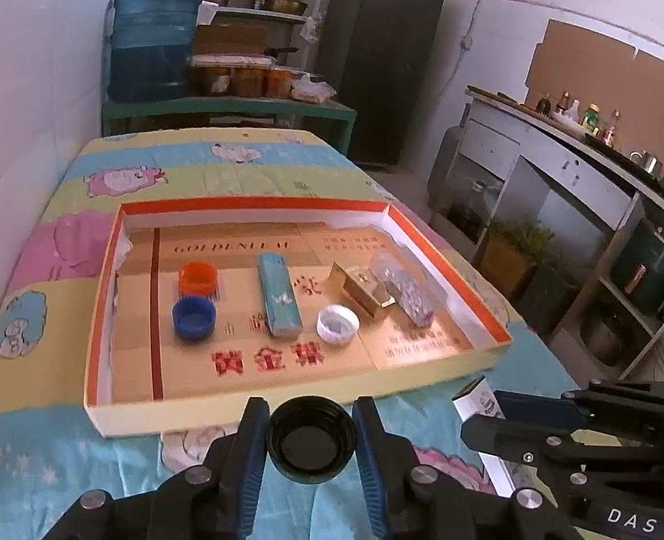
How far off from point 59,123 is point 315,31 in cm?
186.6

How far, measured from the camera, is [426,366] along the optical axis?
0.721 feet

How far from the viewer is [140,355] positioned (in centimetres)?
20.1

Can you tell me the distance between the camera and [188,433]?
0.558 feet

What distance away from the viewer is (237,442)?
0.286 ft

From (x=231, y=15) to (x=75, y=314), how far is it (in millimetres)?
2189

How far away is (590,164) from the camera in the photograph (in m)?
0.932

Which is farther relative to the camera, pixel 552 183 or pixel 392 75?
pixel 392 75

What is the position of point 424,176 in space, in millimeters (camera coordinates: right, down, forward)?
(649, -663, 2367)

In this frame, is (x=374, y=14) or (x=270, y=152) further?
(x=374, y=14)

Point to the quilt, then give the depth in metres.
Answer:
(46, 466), 0.123 metres

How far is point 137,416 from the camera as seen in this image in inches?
5.83

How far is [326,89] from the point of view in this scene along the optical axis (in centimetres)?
111.2

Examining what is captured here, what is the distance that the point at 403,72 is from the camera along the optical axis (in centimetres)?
201.3

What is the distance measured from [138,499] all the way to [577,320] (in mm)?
1466

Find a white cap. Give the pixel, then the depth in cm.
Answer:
(336, 324), 26.2 cm

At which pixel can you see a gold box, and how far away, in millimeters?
(363,291), 285 millimeters

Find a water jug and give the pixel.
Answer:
[152,44]

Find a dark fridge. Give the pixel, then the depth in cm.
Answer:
(377, 57), 188.4 cm

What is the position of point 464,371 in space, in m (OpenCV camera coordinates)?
(0.102, 0.075, 0.249)

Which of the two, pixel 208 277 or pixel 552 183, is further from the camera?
pixel 552 183

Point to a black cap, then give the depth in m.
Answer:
(310, 445), 0.110 m

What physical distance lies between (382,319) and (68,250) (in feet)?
0.990
